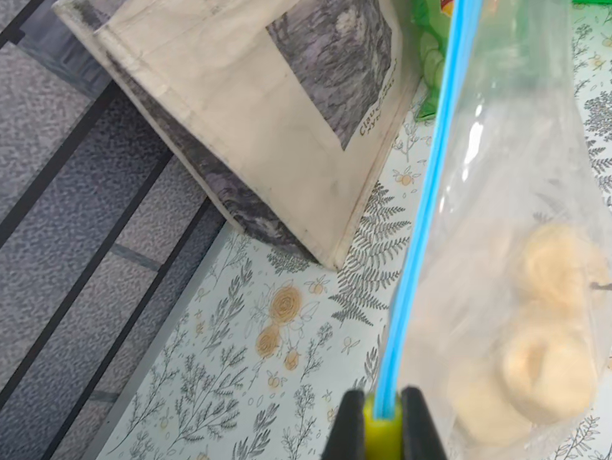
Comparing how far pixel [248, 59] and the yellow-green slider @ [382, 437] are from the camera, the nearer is the yellow-green slider @ [382, 437].
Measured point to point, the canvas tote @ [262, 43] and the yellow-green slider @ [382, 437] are 29.3 centimeters apart.
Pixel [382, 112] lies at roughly 48.0 centimeters from the camera.
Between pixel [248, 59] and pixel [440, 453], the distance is 30.3 centimeters.
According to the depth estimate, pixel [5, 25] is 39.1 centimeters from the camera.
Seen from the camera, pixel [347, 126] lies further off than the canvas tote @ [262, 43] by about 9.6 centimeters.
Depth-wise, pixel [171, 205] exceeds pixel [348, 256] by 7.9 centimeters.
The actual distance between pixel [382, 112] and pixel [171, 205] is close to 28.5 centimeters.
